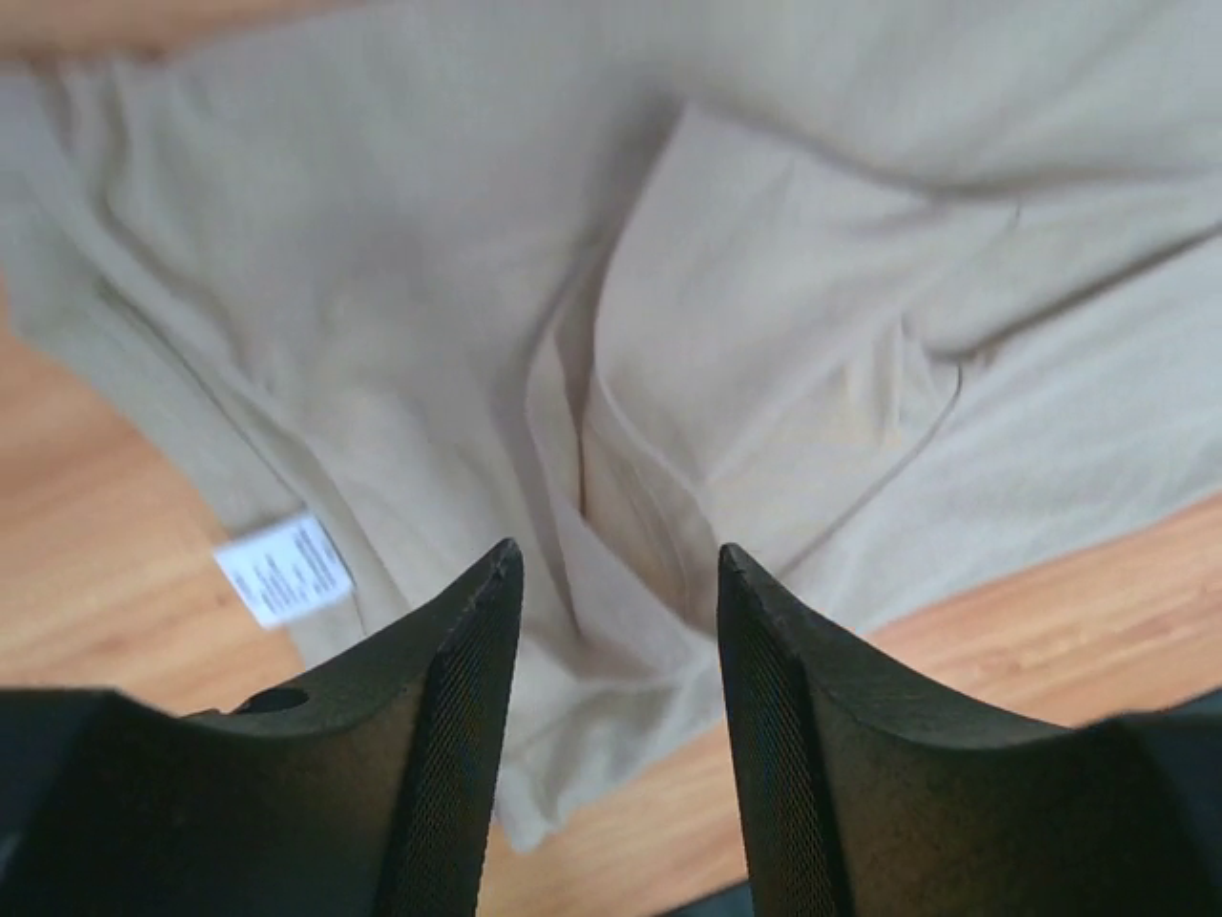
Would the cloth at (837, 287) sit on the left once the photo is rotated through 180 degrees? yes
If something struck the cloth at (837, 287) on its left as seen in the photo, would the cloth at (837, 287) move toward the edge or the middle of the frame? the edge
